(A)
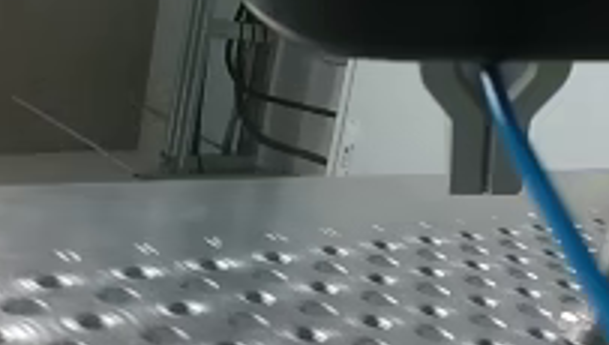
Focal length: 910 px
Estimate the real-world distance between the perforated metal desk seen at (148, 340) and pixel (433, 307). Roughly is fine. Around 8 cm, point to point.
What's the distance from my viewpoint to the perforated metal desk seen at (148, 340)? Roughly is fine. It's about 19 cm away.
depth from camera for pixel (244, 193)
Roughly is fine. Estimated at 29 cm.
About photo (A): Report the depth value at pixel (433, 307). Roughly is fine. It's roughly 23 cm from the lens.
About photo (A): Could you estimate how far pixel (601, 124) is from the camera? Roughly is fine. Close to 126 cm.
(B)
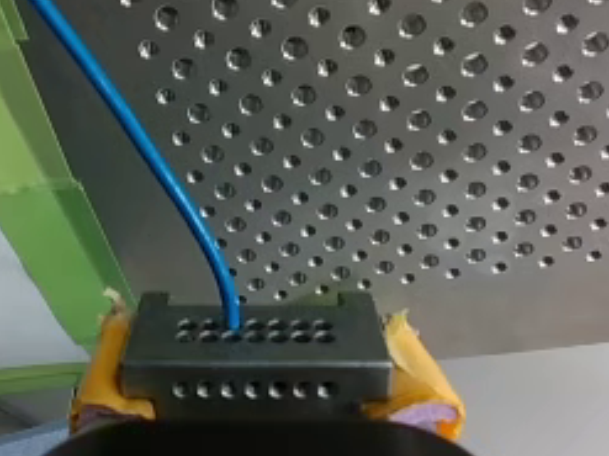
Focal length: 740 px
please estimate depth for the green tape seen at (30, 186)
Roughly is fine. About 30 cm from the camera.
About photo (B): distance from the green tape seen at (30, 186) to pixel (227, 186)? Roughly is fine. Around 8 cm.
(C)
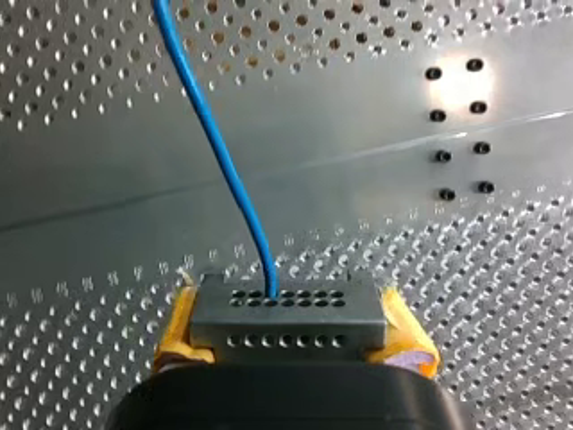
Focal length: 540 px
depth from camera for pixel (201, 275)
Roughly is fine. It's roughly 42 cm from the lens.
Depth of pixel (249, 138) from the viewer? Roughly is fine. Maybe 40 cm.
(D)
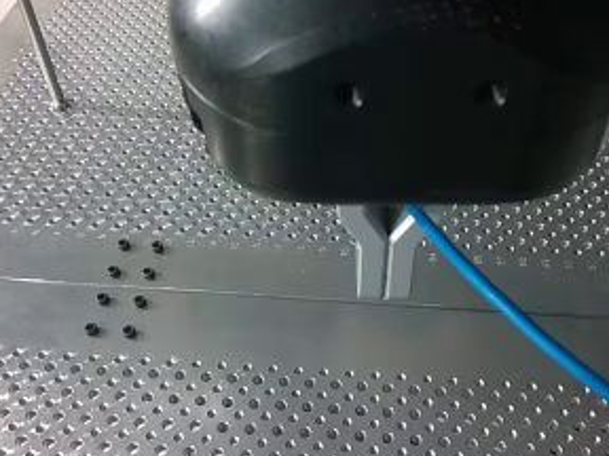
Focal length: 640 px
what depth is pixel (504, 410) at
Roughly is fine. Estimated at 47 cm.
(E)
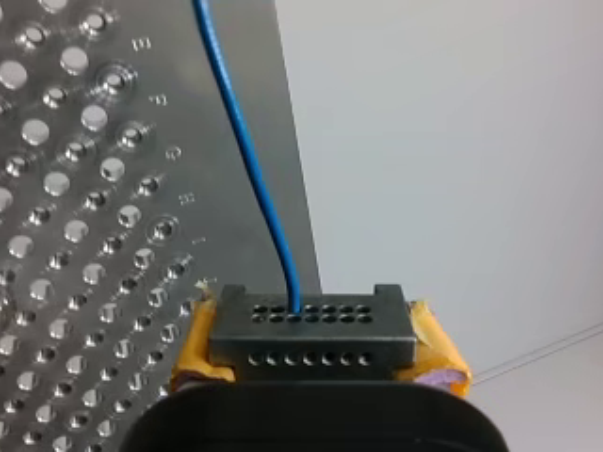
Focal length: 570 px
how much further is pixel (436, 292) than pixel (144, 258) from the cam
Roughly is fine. Close to 95 cm.
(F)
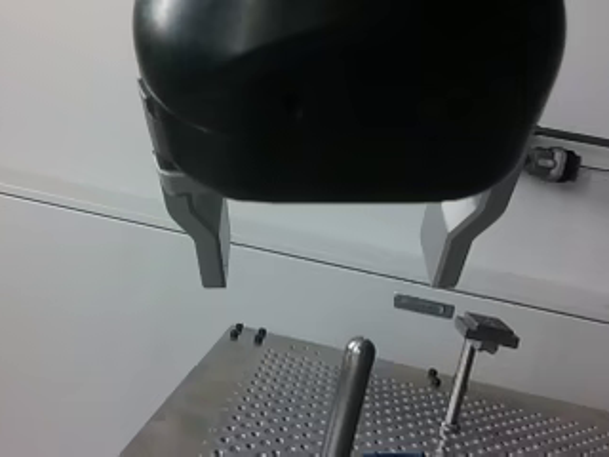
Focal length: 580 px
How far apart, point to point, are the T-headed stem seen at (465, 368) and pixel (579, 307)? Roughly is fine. That's roughly 72 cm.
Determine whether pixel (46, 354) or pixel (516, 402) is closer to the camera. Closer: pixel (516, 402)
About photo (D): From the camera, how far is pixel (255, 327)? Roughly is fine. Its depth is about 52 cm.
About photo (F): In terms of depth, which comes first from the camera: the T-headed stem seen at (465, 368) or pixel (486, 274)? The T-headed stem seen at (465, 368).
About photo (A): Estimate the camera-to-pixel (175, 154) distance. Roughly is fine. About 203 cm from the camera.
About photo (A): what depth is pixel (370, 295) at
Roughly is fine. Roughly 23 cm from the viewpoint.
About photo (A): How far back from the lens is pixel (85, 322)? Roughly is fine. It's 19 cm away.
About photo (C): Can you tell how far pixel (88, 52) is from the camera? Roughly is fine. Roughly 38 cm from the viewpoint.
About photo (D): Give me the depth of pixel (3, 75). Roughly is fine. It's about 76 cm away.
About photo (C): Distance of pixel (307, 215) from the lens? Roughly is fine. Roughly 42 cm.
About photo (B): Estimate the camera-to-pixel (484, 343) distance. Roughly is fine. 39 cm or so.
